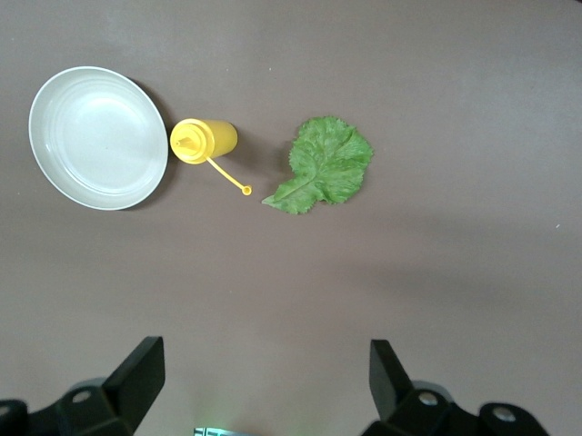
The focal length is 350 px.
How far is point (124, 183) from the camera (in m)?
0.525
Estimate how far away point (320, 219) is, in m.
0.536
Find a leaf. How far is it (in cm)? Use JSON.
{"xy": [330, 154], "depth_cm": 49.8}
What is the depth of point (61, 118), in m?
0.499
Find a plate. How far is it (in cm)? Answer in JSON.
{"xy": [97, 133], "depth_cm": 50.7}
